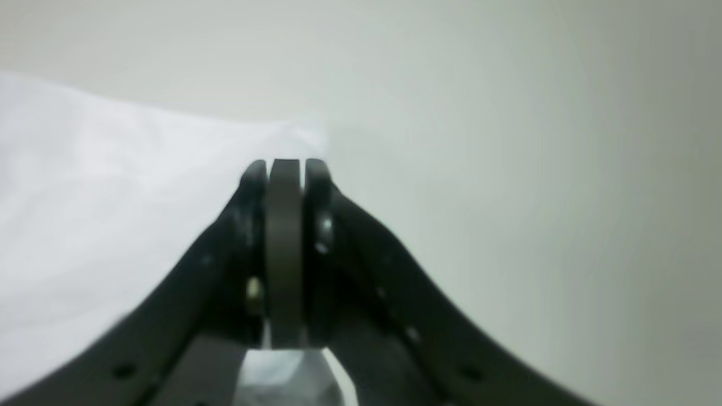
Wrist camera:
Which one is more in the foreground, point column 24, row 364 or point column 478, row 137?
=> That's point column 24, row 364.
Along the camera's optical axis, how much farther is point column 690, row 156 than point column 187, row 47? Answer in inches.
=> The gap is 3.3 inches.
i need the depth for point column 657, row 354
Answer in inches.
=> Maybe 9.1 inches.
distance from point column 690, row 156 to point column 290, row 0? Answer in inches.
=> Around 9.6 inches.
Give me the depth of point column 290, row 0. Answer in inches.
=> I'd say 8.3 inches.
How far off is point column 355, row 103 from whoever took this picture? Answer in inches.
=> The camera is 8.2 inches from point column 355, row 103.
